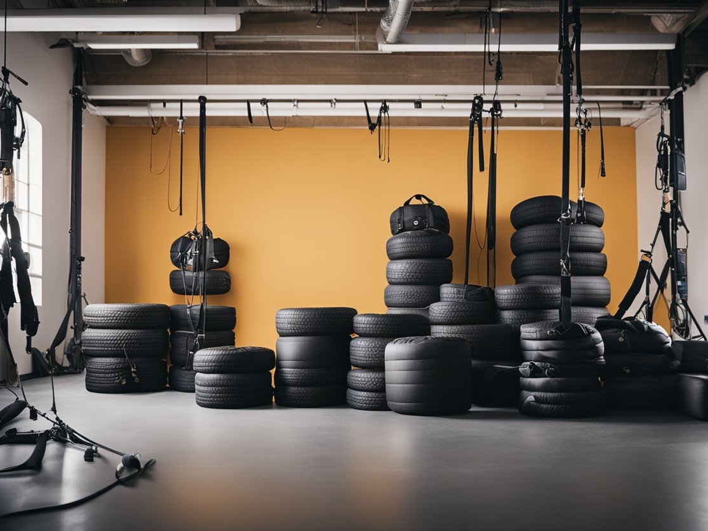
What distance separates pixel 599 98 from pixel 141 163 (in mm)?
6070

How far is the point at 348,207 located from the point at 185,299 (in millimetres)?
2479

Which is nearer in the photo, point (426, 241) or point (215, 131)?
point (426, 241)

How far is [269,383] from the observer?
5762mm

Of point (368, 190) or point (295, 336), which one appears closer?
point (295, 336)

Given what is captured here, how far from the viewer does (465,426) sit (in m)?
4.51

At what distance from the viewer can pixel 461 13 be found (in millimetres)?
8065

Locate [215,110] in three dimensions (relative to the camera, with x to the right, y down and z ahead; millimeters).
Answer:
(-1701, -1910, 8550)

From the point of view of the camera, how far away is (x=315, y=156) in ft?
31.2

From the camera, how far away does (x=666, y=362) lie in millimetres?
5318

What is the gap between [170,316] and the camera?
707 centimetres

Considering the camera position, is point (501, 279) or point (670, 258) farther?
point (501, 279)

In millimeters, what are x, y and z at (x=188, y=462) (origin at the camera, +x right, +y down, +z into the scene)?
(-812, 963, 3405)

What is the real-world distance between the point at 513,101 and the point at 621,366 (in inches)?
169

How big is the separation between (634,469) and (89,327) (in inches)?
203

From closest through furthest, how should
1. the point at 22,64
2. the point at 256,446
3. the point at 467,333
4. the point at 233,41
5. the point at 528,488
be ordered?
the point at 528,488 < the point at 256,446 < the point at 467,333 < the point at 22,64 < the point at 233,41

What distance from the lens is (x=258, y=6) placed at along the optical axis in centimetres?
709

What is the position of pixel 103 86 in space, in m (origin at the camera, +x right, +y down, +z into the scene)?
(-2.98, -2.14, 8.31)

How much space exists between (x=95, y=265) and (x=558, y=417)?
6.52 metres

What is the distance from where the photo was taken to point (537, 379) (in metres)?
4.97

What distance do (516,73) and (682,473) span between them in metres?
6.98

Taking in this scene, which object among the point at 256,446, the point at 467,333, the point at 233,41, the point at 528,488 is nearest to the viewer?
the point at 528,488

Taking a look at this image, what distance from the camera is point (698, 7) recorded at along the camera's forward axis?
23.6ft
